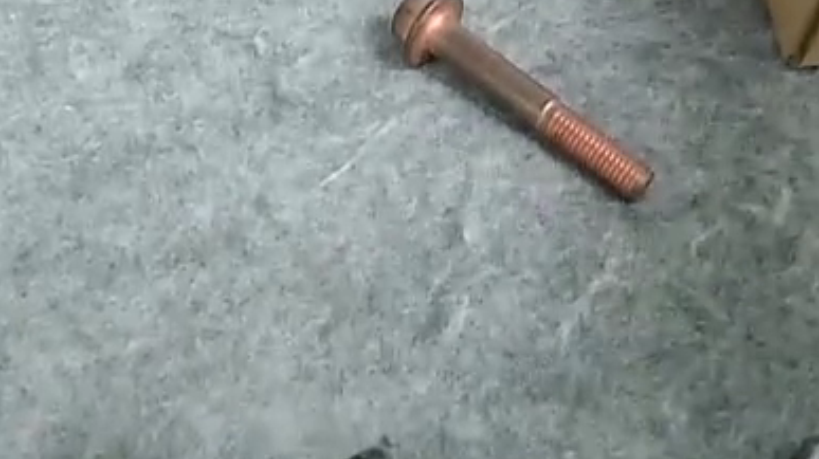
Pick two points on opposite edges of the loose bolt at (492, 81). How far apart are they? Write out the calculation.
Physical size: about 7.4 cm
Opposite edges: (401, 0), (618, 195)
Apparent size = sqrt((618 - 401)^2 + (195 - 0)^2) = 292 px
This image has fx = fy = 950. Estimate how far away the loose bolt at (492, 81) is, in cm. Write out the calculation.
Distance = focal length * physical size / apparent size = 950 * 7.4 / 292 = 24.1 cm
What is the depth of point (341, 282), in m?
0.213
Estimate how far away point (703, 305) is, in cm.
21.2
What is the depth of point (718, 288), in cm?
21.4
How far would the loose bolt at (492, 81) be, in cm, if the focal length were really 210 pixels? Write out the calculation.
Distance = focal length * physical size / apparent size = 210 * 7.4 / 292 = 5.3 cm
